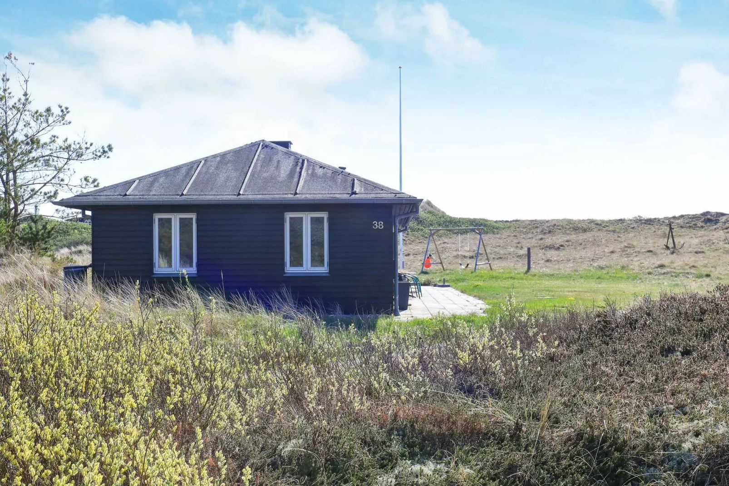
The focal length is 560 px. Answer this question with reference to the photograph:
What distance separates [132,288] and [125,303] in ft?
7.86

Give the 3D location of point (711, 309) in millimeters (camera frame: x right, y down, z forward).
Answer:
(3831, 738, 6148)

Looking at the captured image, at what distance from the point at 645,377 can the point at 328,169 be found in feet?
30.8

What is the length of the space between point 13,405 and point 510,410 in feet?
10.2

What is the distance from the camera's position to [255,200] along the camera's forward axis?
38.1ft

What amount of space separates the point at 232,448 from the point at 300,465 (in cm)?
43

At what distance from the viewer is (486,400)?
4363 millimetres

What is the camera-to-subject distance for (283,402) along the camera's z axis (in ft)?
14.1

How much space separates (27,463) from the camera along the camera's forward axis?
2.62 meters

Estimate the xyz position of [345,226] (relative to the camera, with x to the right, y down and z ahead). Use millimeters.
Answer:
(-414, -356, 11977)

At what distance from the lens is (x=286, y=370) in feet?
15.7

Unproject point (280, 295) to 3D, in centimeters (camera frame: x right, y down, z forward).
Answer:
(-181, 114, 1203)

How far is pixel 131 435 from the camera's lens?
2738 millimetres

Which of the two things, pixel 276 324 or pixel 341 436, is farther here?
pixel 276 324

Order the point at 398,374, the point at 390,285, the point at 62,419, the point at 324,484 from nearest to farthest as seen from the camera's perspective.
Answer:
the point at 62,419 → the point at 324,484 → the point at 398,374 → the point at 390,285

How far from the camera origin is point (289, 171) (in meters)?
12.9

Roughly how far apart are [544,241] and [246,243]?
34345 mm

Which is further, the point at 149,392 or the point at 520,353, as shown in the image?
the point at 520,353

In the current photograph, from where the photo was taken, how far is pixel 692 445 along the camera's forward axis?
357 cm

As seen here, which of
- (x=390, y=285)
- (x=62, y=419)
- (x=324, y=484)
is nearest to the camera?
(x=62, y=419)

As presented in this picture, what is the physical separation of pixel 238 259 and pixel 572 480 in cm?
969

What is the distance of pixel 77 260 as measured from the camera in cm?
2045

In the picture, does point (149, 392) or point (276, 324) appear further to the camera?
point (276, 324)
